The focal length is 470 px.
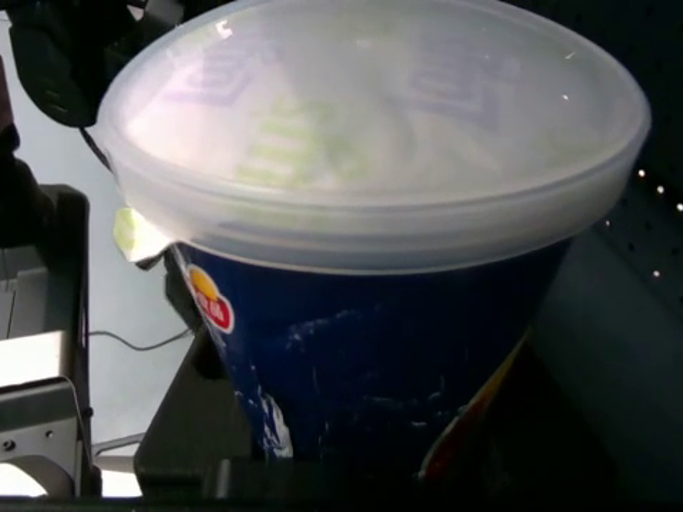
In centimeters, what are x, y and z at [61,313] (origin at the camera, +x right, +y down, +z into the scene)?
(-27.9, 5.8, 44.4)

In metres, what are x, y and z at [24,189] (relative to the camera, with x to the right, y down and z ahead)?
(-0.329, -0.069, 0.459)

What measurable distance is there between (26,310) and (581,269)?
502 mm

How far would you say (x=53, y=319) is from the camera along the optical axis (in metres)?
0.438

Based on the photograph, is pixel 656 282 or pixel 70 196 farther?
pixel 70 196

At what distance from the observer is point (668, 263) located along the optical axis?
1.114ft

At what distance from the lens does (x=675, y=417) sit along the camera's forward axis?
0.981 ft

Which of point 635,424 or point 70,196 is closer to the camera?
point 635,424

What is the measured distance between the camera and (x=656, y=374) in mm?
315

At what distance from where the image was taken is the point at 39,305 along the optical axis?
446 millimetres

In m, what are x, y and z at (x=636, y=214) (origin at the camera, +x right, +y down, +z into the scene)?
(0.215, -0.031, 0.357)

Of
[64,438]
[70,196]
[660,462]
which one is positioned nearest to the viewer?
[660,462]

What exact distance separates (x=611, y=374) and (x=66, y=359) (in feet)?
1.454

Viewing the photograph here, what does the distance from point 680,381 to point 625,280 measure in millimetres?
78

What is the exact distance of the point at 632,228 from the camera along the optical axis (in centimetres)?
36.1

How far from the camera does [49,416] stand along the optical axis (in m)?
0.404

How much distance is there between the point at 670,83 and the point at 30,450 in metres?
0.566

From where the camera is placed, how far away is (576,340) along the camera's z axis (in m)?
0.331

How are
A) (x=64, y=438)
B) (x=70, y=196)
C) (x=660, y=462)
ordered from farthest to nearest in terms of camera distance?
(x=70, y=196) > (x=64, y=438) > (x=660, y=462)

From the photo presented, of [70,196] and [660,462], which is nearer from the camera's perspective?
[660,462]

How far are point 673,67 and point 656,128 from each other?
40 millimetres

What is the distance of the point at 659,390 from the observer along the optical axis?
0.309 metres

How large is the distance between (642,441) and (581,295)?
0.103 metres
